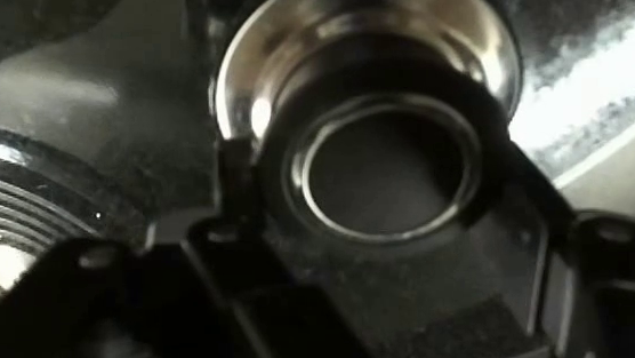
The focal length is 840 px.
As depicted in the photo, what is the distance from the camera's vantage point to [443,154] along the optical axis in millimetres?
161

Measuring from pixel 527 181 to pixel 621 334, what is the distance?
5.6cm

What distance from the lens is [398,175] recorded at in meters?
0.162

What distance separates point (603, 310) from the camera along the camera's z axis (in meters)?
0.107

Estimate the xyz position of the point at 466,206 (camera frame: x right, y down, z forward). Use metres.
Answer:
(0.028, 0.005, 0.166)

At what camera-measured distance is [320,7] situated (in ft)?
0.586

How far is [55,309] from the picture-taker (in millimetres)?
106

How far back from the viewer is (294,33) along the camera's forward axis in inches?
7.04

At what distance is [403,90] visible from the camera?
6.20 inches

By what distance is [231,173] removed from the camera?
153 mm

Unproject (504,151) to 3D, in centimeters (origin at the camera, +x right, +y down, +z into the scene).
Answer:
(3.5, -0.5, 16.3)

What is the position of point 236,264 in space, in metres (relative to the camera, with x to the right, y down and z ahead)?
(-0.012, 0.012, 0.121)

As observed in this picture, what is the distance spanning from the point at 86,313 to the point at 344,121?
0.067 m

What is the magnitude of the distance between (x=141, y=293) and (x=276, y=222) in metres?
0.054

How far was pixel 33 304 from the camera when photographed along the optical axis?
0.350ft

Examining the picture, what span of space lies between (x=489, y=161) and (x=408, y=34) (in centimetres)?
3.2
